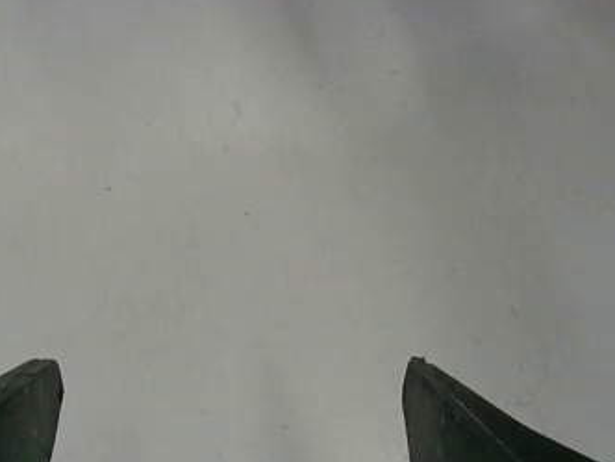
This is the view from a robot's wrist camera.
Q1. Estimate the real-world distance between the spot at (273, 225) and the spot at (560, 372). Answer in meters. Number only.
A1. 0.145

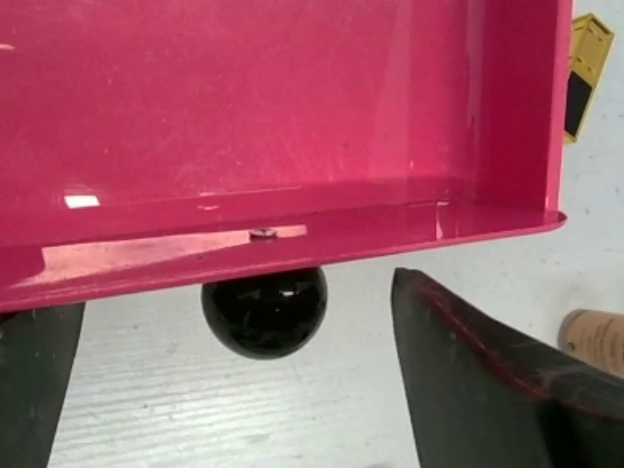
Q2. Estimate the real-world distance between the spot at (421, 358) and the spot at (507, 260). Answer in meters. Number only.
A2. 0.260

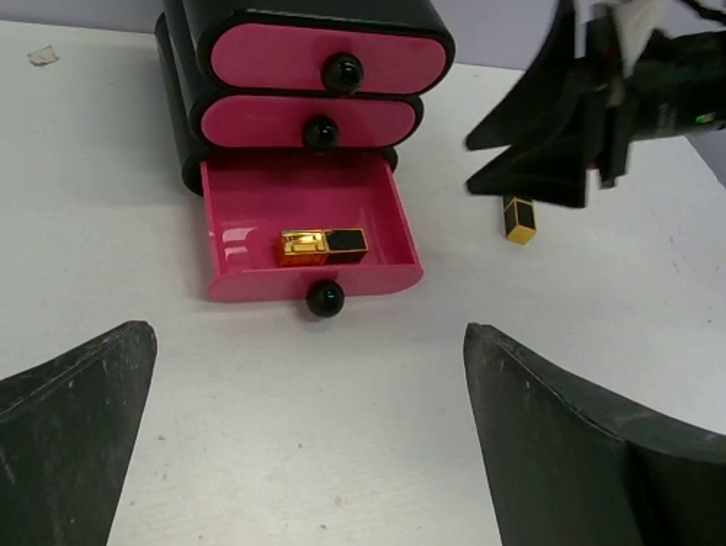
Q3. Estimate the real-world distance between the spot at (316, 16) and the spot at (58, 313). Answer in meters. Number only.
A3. 0.270

